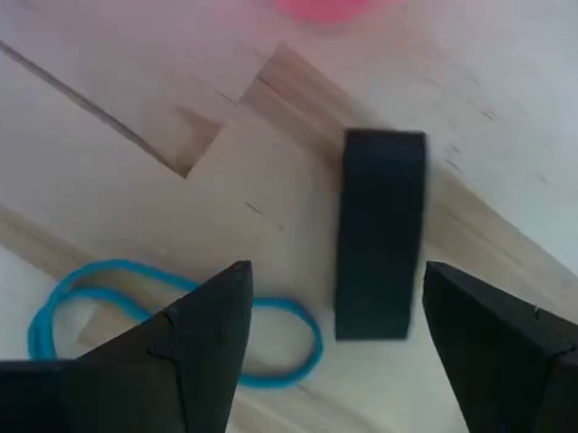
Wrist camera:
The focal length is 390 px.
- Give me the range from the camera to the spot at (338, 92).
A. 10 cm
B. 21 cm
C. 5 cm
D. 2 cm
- A
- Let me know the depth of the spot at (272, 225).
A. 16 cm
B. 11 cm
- B
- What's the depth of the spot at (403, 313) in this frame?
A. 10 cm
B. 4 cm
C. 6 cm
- A
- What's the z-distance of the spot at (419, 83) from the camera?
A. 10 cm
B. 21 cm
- A
